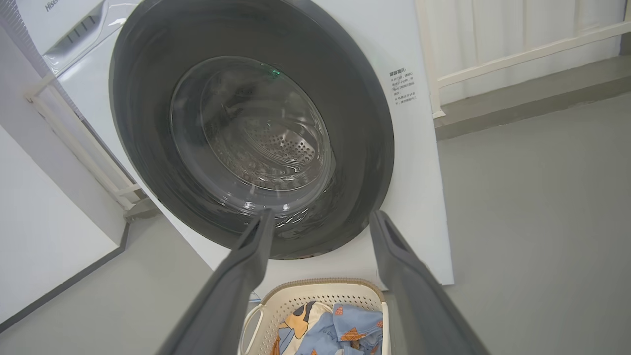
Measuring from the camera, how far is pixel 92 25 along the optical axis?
34.7 cm

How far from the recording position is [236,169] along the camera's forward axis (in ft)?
1.617

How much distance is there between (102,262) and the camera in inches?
52.28

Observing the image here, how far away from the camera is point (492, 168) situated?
0.789m

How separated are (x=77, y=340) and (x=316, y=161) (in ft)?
3.777

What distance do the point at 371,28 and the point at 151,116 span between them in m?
0.366

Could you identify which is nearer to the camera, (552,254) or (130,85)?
(130,85)

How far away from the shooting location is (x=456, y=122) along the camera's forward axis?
3.260 ft

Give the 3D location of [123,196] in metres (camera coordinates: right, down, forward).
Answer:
(-1.232, 0.122, 1.555)

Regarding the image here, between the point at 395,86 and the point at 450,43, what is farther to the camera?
the point at 450,43

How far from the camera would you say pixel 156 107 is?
0.393 meters

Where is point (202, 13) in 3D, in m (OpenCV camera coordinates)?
(-0.133, -0.200, 0.286)

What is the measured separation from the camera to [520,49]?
0.939 meters

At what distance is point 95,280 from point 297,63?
153.4 centimetres

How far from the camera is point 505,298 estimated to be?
465 mm

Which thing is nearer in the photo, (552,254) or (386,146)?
(386,146)

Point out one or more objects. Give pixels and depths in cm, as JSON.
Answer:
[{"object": "white wall", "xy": [45, 222], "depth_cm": 117.0}, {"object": "basket", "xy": [320, 293], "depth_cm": 52.6}, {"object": "door", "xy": [360, 128], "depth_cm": 32.4}]

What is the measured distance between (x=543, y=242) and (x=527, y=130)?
568 mm
